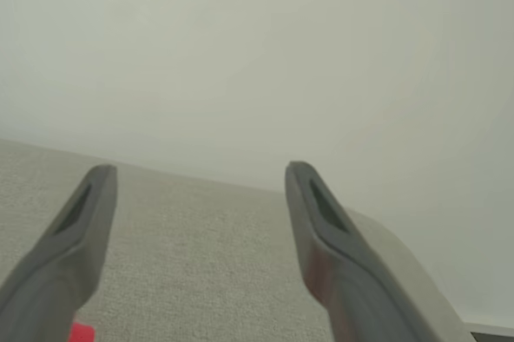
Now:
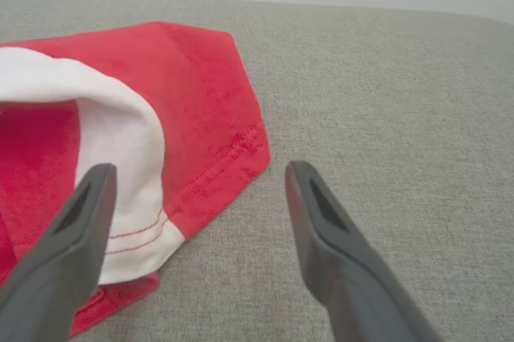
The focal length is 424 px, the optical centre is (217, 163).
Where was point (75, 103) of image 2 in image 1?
out of view
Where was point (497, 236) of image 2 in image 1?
out of view
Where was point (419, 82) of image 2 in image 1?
[263, 322]
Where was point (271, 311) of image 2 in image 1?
out of view
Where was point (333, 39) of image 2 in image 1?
[192, 249]
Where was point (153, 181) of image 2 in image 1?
out of view
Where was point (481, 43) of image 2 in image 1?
hidden
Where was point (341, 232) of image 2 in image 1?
on the gripper
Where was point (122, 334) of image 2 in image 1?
out of view
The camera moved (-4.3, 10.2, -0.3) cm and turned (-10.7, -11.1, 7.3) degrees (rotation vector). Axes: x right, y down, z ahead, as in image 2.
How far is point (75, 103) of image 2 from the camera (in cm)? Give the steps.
Same point in image 1: out of view, so can't triangulate
Depth by eye: about 16.2 cm
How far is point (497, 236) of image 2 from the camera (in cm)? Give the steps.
Same point in image 1: out of view, so can't triangulate
Depth by eye: about 18.8 cm
